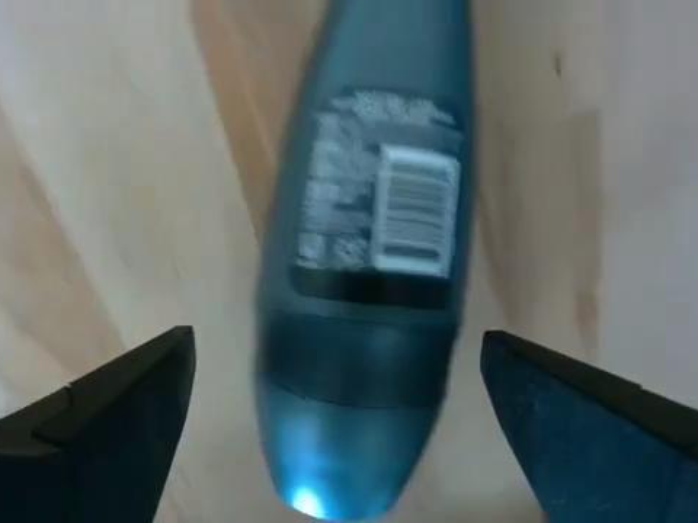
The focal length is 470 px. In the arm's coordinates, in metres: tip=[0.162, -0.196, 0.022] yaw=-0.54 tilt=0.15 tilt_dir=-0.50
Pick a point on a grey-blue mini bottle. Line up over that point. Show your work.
Grey-blue mini bottle: at (370, 249)
Where the gripper would land: (341, 348)
Error right in the image ≈ 0.003 m
Error up in the image ≈ 0.028 m
Image right, in the arm's axes = (cos(yaw), sin(yaw)) = (cos(-0.54), sin(-0.54)) = (0.858, -0.514)
Image up, in the arm's axes = (-sin(yaw), cos(yaw)) = (0.514, 0.858)
Move = error right × image right + error up × image up = 0.003 × (0.858, -0.514) + 0.028 × (0.514, 0.858) = (0.017, 0.022) m
Target = tip + move = (0.162, -0.196) + (0.017, 0.022) = (0.179, -0.174) m
Length of the move = √(0.017² + 0.022²) = 0.028 m
Already lined up (within 0.02 m)? 0.028 ≥ 0.02, so no
